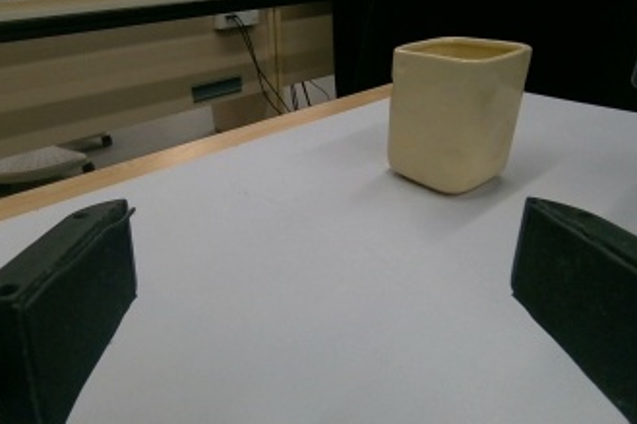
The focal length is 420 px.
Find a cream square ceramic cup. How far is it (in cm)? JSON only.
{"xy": [459, 74], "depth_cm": 28.6}
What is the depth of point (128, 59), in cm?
132.4
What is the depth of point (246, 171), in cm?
39.6
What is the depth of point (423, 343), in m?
0.209
